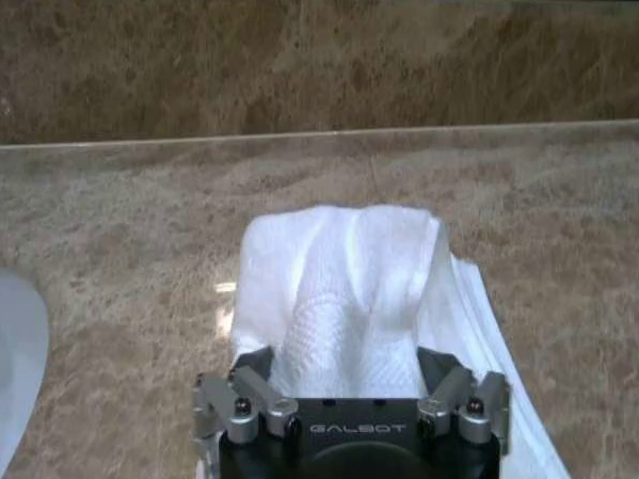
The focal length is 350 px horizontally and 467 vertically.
Is the towel at (347, 293) nearer to the point the photo was taken from than the spot at (488, 17)? yes
Tell me the distance from the viewpoint to the spot at (446, 60). Report lengths in centimetres. 42.4 centimeters, roughly.
Let me check the distance from the spot at (94, 299) to the towel at (347, 293). Report lengths in centimetres. Straight line: 19.5 centimeters.
Q: distance between the spot at (488, 17) and the spot at (446, 60)? Report lengths in centimetres. Around 5.7 centimeters, point to point.
What's the 3D distance the spot at (27, 79) to the spot at (228, 18)? Report lengths in centimetres. Just about 21.6 centimeters.
